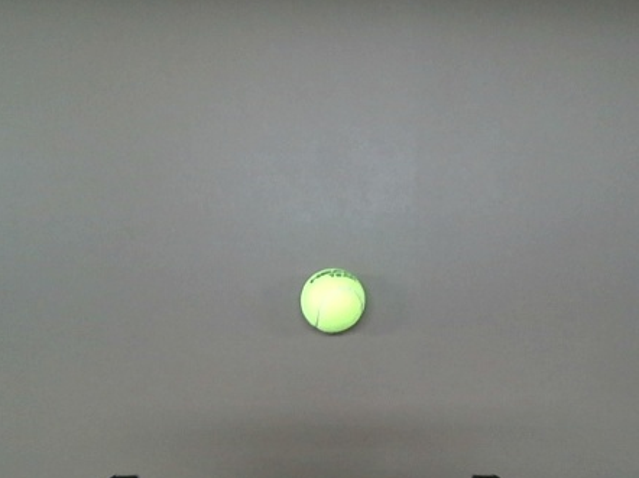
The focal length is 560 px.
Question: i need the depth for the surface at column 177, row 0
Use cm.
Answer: 64.8cm

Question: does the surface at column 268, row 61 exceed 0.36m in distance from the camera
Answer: yes

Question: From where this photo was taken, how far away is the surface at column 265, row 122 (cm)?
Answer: 63.1cm

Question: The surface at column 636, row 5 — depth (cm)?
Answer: 60.4cm

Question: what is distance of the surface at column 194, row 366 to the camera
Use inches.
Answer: 24.5in

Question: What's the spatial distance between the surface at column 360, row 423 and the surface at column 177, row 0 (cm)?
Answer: 51.4cm

